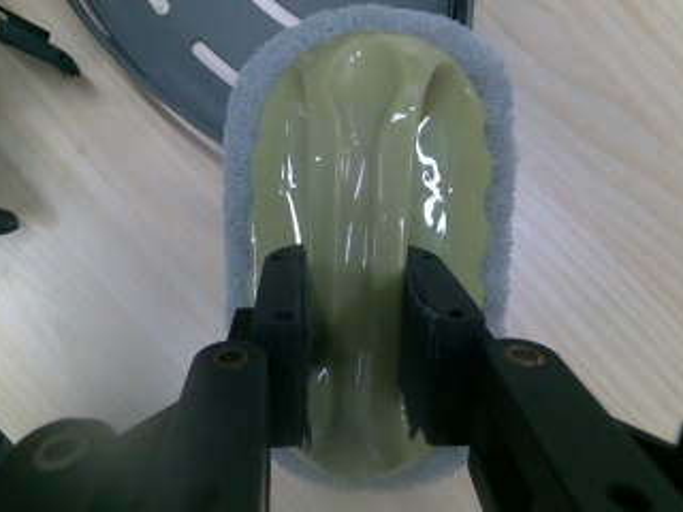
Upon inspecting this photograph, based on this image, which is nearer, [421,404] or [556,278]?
[421,404]

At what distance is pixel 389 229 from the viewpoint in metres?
0.10

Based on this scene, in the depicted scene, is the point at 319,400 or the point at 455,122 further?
the point at 455,122

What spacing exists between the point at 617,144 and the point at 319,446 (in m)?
0.23

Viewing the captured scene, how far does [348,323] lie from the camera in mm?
97

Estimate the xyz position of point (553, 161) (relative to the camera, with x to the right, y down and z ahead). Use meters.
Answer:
(0.109, -0.049, 0.247)

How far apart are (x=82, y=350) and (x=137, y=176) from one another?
10.6 cm

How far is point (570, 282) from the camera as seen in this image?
25.3 centimetres

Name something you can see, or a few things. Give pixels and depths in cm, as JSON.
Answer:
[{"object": "yellow-green sponge", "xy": [368, 169], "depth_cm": 9.6}]

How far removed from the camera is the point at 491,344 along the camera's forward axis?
7.7 cm

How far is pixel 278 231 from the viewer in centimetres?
12.2

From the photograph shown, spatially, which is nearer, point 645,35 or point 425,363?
point 425,363

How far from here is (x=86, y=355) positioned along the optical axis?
0.836ft

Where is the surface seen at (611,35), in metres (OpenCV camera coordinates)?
(0.134, -0.110, 0.241)

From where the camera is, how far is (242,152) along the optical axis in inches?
5.01

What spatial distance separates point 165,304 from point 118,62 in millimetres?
131

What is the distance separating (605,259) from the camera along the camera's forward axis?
0.25 meters

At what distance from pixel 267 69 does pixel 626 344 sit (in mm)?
236
